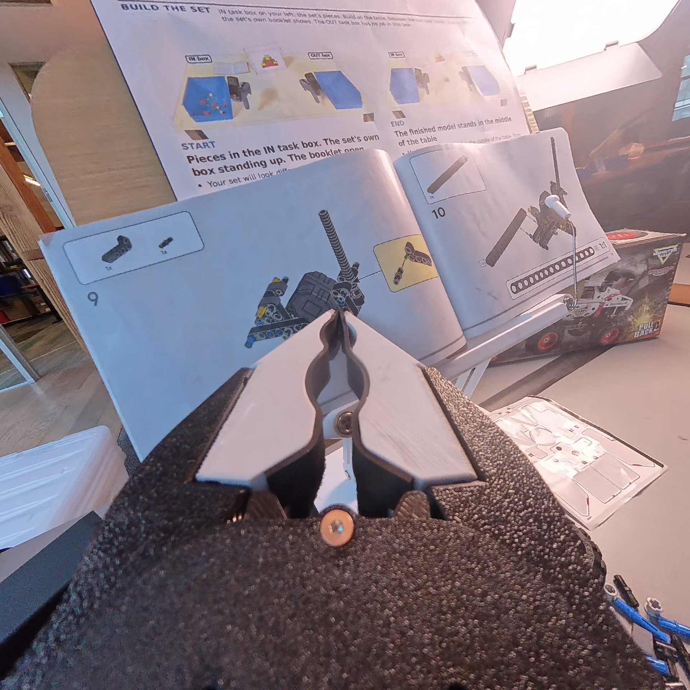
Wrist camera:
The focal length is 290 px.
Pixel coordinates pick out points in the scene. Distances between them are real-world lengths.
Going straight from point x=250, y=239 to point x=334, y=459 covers 26.5 cm.
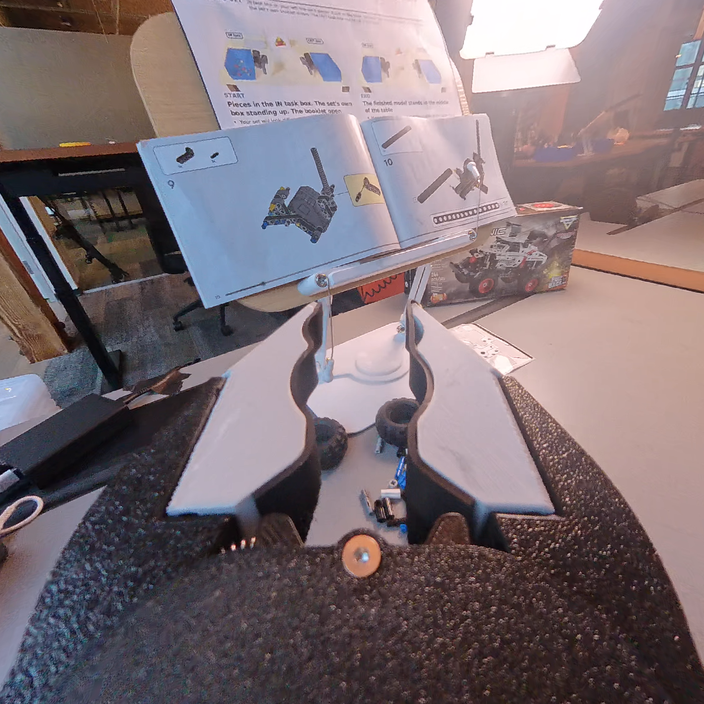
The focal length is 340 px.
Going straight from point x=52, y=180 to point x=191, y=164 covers 144.1 cm.
